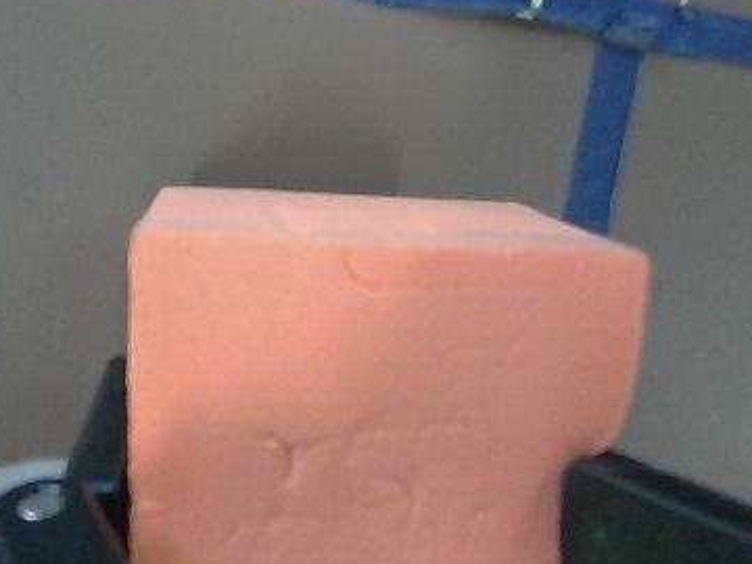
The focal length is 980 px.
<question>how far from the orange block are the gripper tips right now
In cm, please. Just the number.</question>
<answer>3.9</answer>
